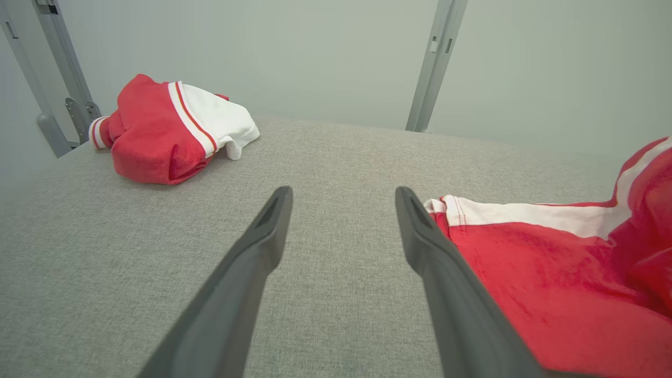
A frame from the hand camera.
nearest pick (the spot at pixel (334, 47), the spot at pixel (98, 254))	the spot at pixel (98, 254)
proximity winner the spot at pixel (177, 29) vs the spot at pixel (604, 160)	the spot at pixel (604, 160)
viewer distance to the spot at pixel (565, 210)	0.253 m
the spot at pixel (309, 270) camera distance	0.203 m
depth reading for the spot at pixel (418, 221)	0.086 m
